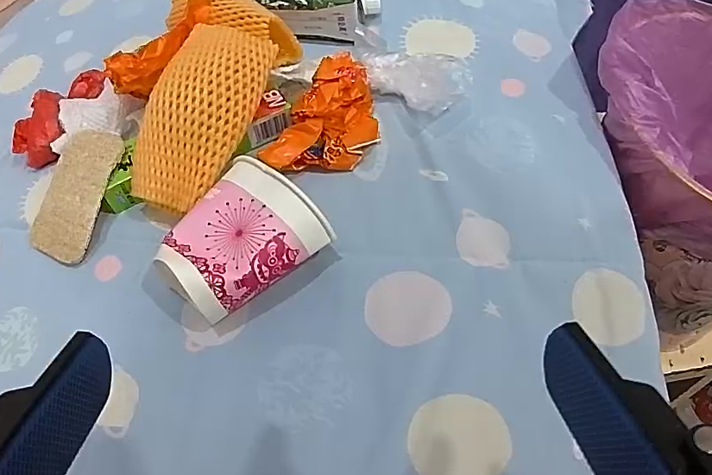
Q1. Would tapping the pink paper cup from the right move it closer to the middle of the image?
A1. No.

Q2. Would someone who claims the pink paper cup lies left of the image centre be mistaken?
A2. No.

